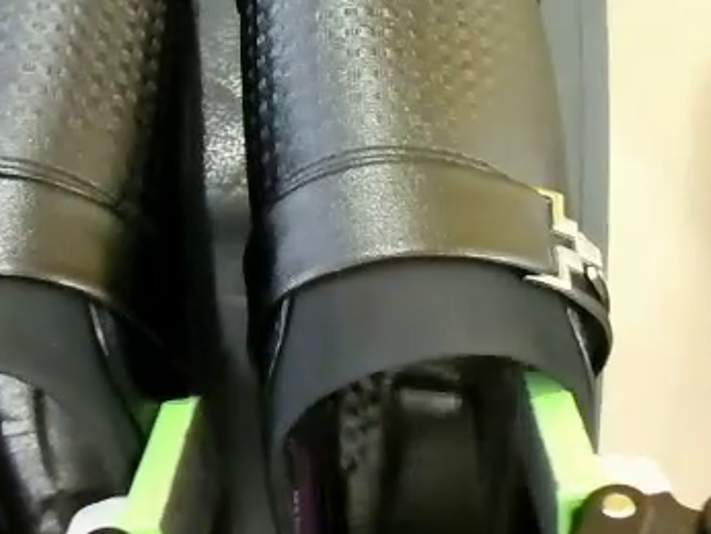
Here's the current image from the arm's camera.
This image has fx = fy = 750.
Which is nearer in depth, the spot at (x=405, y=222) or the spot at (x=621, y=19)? spot at (x=405, y=222)
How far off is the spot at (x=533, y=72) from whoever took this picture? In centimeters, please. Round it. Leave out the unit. 16
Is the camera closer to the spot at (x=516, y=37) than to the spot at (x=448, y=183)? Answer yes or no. No.
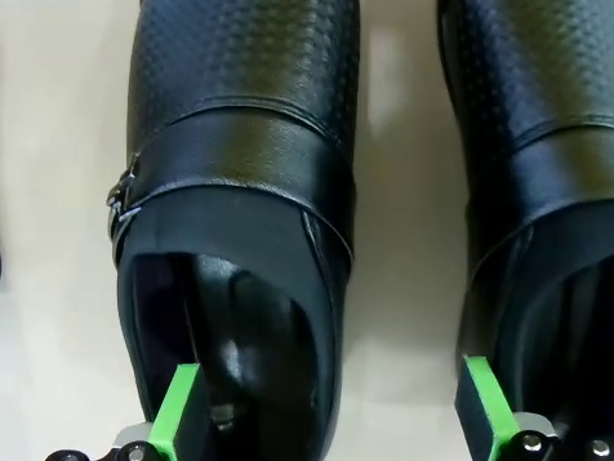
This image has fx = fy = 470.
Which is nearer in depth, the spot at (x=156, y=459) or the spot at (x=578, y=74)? spot at (x=156, y=459)
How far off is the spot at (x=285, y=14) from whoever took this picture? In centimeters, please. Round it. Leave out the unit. 12
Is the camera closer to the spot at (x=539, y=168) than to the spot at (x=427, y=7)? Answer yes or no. Yes.
